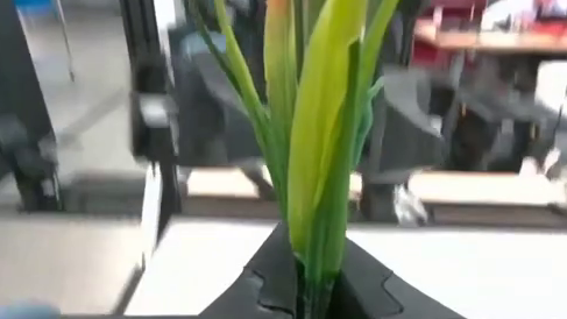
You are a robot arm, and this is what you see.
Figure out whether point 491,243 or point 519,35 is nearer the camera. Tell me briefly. Going with point 491,243.
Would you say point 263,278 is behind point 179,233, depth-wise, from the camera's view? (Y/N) N.
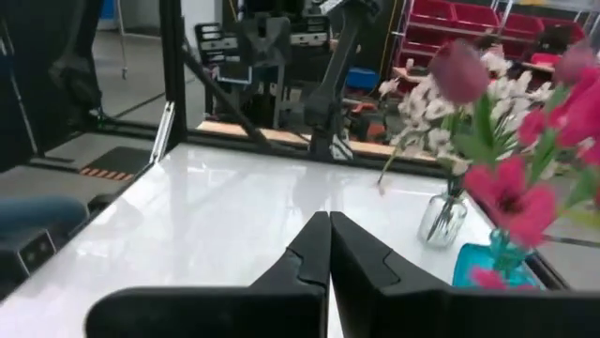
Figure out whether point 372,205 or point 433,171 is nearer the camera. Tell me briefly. Going with point 372,205.
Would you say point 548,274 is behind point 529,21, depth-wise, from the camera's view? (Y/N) N.
